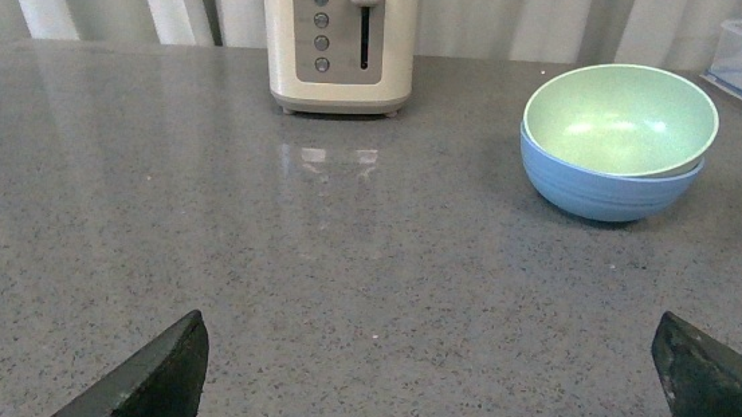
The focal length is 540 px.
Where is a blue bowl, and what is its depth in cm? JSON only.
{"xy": [585, 193], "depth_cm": 37.1}
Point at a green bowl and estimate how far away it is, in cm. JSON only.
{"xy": [612, 120], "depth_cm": 45.6}
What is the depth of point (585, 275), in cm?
35.3
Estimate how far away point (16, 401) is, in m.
0.255
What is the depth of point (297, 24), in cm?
49.5
